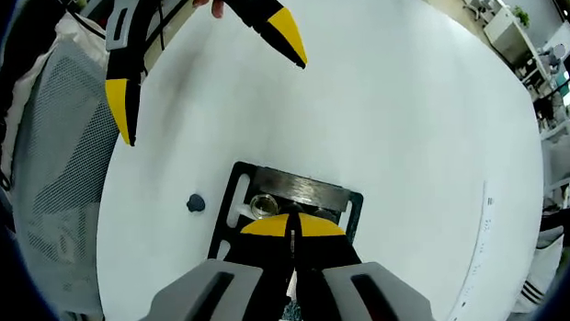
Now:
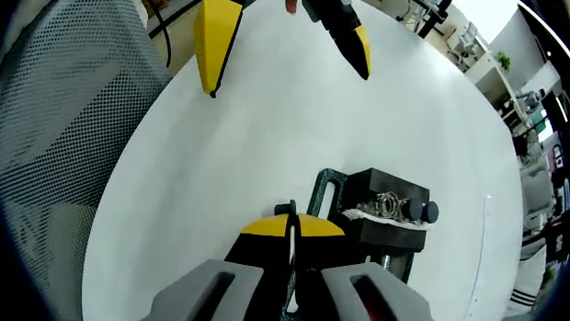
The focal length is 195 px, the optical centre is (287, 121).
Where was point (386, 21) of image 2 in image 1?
out of view
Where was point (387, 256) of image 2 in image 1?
hidden
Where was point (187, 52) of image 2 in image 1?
hidden
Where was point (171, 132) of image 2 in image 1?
[135, 142]
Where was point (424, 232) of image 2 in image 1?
hidden
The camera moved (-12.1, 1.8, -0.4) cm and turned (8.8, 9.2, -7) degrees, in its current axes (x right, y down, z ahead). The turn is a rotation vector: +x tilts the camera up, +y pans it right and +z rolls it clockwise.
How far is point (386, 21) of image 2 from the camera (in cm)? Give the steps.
Same point in image 1: out of view, so can't triangulate
Depth by eye ~ 42.4 cm
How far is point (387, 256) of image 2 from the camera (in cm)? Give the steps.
Same point in image 1: hidden, so can't triangulate
Depth by eye ~ 11.6 cm
